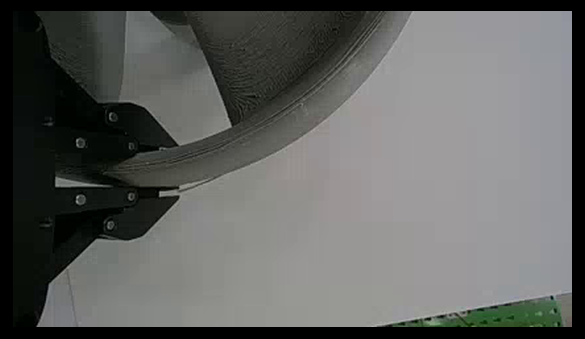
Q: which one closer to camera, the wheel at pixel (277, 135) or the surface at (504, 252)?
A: Between the wheel at pixel (277, 135) and the surface at (504, 252), the one more in the foreground is the wheel at pixel (277, 135).
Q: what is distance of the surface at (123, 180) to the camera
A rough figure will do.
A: Relative to the camera, the surface at (123, 180) sits at a depth of 118 mm.
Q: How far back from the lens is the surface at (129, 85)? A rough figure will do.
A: The distance from the camera to the surface at (129, 85) is 273 mm.
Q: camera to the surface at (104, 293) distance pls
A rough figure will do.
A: The camera is separated from the surface at (104, 293) by 273 mm.
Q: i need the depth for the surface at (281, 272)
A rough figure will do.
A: Along the camera's viewing axis, the surface at (281, 272) is 257 mm out.
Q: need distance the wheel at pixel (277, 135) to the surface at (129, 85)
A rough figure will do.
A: The actual distance between the wheel at pixel (277, 135) and the surface at (129, 85) is close to 236 mm.
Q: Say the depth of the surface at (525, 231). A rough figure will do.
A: The surface at (525, 231) is at a depth of 240 mm.
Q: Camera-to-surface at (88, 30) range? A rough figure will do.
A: The surface at (88, 30) has a depth from the camera of 136 mm.
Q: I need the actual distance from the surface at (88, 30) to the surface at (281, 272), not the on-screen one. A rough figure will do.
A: Straight-line distance, the surface at (88, 30) to the surface at (281, 272): 219 mm.
